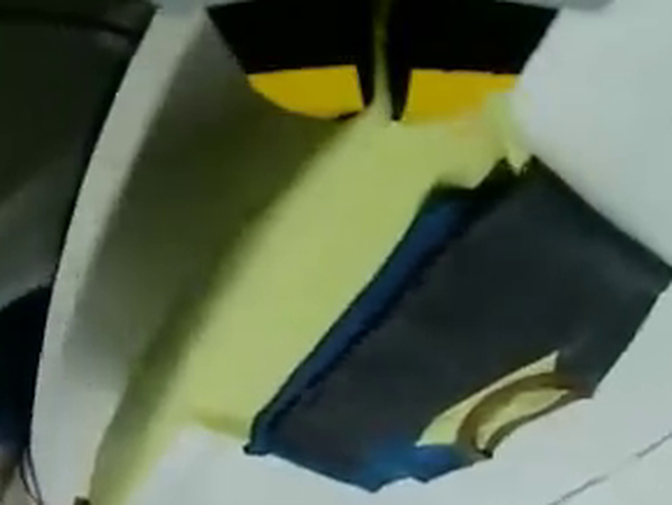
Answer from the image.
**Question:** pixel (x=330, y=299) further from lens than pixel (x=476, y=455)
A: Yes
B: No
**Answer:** B

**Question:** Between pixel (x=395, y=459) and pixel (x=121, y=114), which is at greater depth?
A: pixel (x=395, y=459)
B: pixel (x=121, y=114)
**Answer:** A

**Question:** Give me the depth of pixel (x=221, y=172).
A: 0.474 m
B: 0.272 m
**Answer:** B

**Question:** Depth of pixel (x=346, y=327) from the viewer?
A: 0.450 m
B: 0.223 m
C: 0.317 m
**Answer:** C

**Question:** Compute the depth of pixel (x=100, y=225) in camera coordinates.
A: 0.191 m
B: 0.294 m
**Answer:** B

